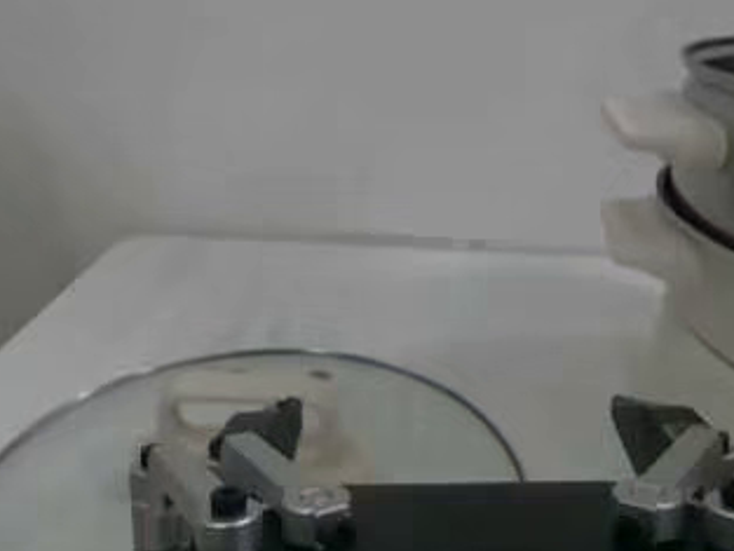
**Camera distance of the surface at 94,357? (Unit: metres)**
Somewhere near 0.537 metres.

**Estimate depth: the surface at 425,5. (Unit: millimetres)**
Roughly 636 millimetres.

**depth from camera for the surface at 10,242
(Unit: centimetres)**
Somewhere near 77.8 centimetres.

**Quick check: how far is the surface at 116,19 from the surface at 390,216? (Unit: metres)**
That's roughly 0.295 metres.

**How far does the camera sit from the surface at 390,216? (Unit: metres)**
It's about 0.720 metres away.

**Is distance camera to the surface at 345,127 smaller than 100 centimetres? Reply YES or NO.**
YES

